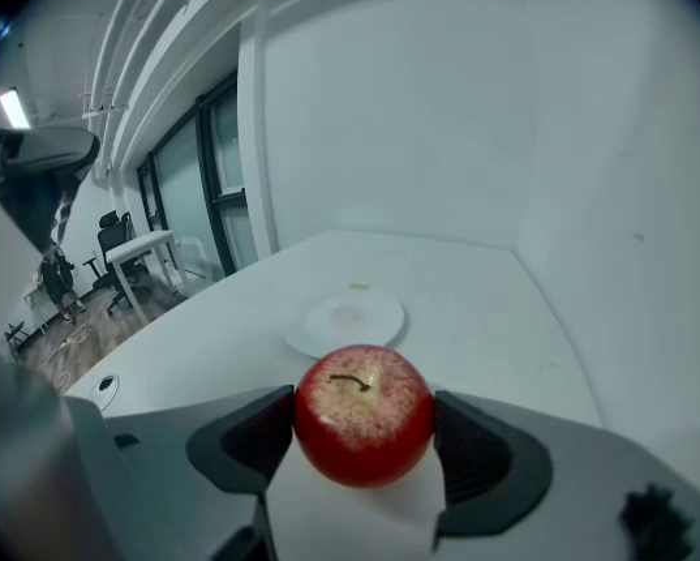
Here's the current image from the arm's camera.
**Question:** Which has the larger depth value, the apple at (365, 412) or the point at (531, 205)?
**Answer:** It's the point at (531, 205).

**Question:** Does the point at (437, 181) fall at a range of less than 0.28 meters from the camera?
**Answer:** no

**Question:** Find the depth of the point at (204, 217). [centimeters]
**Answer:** I'd say 162 centimeters.

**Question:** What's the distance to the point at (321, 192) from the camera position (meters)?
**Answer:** Its depth is about 0.68 meters.

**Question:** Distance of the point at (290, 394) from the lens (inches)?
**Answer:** I'd estimate 3 inches.

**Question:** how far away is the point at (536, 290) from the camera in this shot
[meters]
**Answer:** It's roughly 0.28 meters from the lens.

